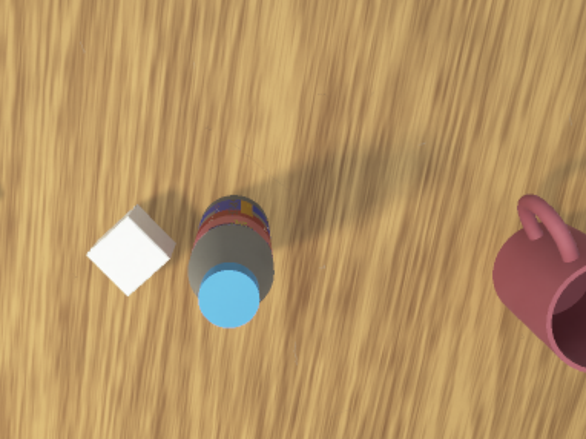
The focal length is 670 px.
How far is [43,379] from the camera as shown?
1.568 ft

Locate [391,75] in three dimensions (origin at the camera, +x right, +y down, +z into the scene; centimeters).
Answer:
(6.4, -9.3, 44.4)

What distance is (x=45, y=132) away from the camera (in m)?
0.437

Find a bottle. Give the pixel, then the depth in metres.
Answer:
[232, 261], 0.339 metres

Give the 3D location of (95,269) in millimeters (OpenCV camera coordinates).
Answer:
(-138, 35, 461)

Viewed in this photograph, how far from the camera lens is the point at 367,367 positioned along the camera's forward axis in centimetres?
49.2

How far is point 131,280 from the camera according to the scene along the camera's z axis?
0.425 metres

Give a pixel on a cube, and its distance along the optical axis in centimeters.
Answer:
(132, 250), 42.1 centimeters

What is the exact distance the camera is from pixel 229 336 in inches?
18.87

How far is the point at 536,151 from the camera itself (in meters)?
0.462

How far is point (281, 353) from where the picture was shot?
19.09 inches

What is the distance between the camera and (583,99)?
17.96 inches
